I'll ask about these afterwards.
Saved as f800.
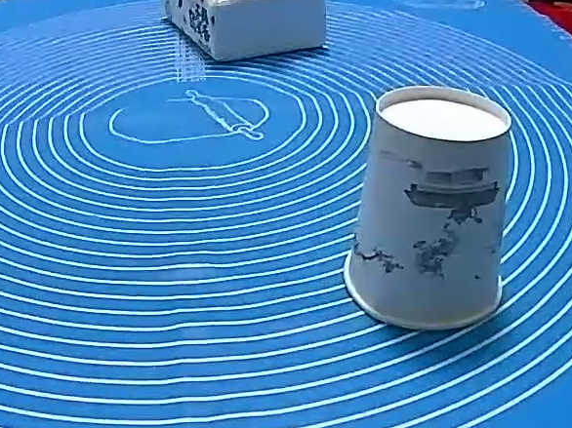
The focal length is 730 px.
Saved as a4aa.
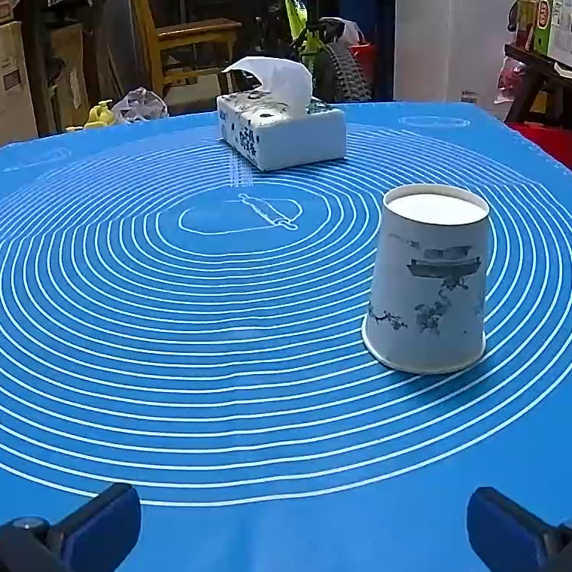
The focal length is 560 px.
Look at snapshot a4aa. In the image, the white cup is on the right.
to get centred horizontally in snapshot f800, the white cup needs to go left.
